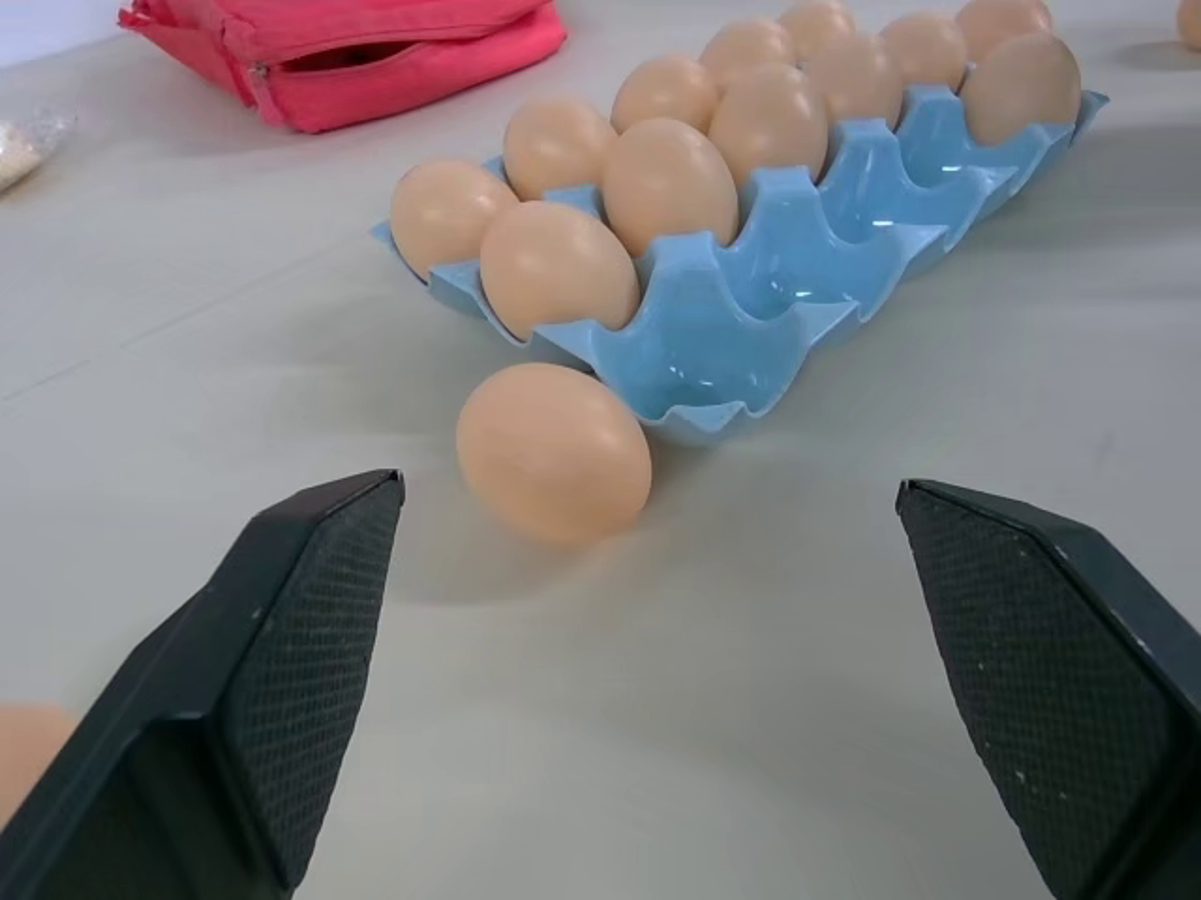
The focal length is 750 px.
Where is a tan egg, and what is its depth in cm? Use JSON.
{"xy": [552, 450], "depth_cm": 16.3}
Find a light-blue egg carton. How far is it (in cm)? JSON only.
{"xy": [723, 332], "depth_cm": 20.6}
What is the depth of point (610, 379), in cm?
19.0
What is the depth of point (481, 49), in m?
0.401
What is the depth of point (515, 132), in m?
0.254
